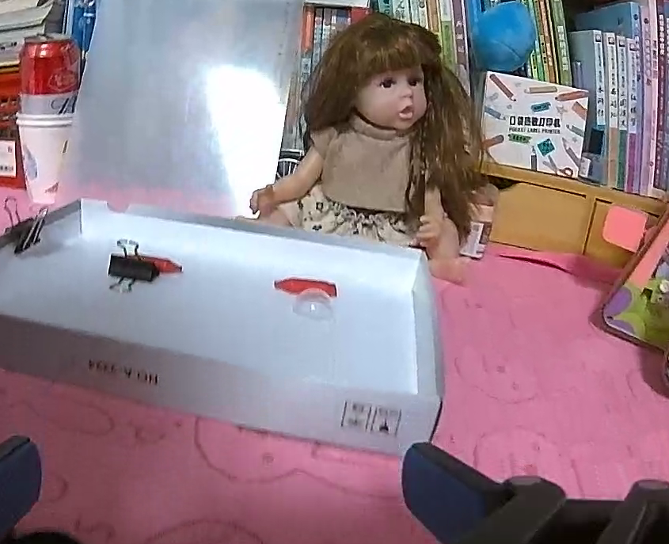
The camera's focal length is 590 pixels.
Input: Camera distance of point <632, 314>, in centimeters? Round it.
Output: 45 cm
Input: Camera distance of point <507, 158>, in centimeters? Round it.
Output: 61 cm
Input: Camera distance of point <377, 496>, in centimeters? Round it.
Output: 25 cm
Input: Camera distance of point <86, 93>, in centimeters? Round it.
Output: 57 cm
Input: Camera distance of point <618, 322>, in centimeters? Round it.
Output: 45 cm
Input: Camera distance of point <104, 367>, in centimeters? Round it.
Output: 27 cm
